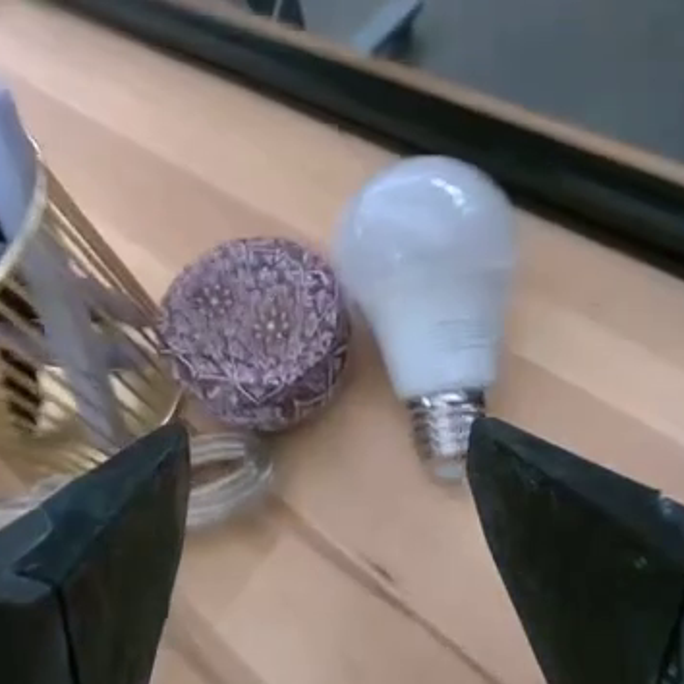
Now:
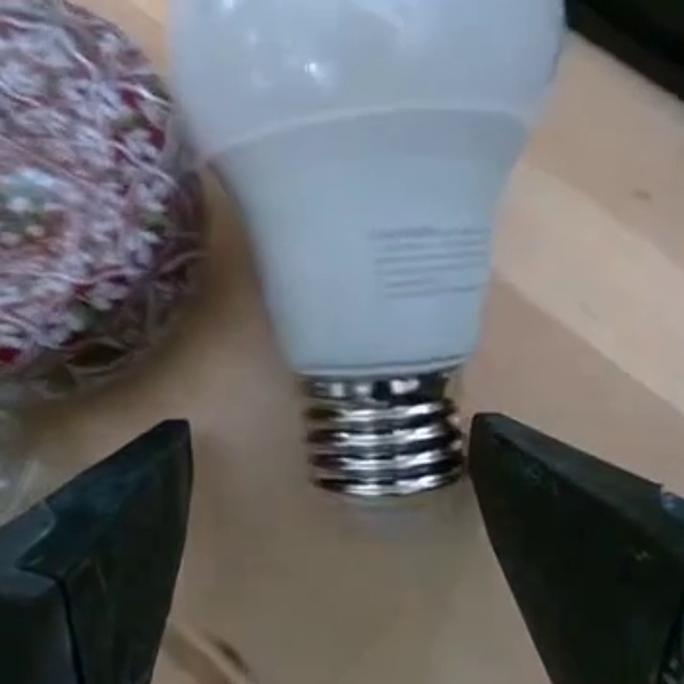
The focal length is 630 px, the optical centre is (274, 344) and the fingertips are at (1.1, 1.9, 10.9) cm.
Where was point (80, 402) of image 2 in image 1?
[294, 426]
